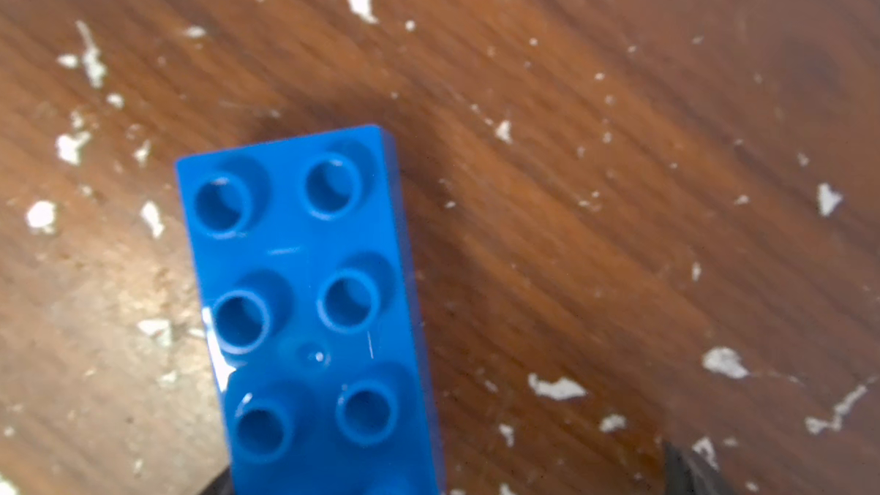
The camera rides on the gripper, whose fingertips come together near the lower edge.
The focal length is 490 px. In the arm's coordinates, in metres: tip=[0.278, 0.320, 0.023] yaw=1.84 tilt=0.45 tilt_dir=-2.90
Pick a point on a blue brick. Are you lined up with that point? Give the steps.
Blue brick: at (295, 210)
Spot straight below the gripper: (457, 477)
Gap right in the picture ~ -0.026 m
Gap up in the picture ~ 0.050 m
Picture right, in the arm's axes = (cos(yaw), sin(yaw)) = (cos(1.84), sin(1.84)) = (-0.266, 0.964)
Picture up, in the arm's axes = (-sin(yaw), cos(yaw)) = (-0.964, -0.266)
Move = gap right * picture right + gap up * picture up = -0.026 * (-0.266, 0.964) + 0.050 * (-0.964, -0.266) = (-0.041, -0.038) m
New position = tip + move = (0.278, 0.320) + (-0.041, -0.038) = (0.237, 0.282) m
Length of the move = sqrt((-0.041)**2 + (-0.038)**2) = 0.056 m
Lined up (within 0.02 m)? 0.056 >= 0.02, so no
